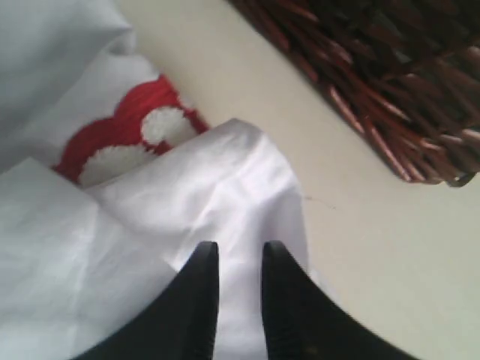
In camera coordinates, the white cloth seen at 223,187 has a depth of 16 centimeters.
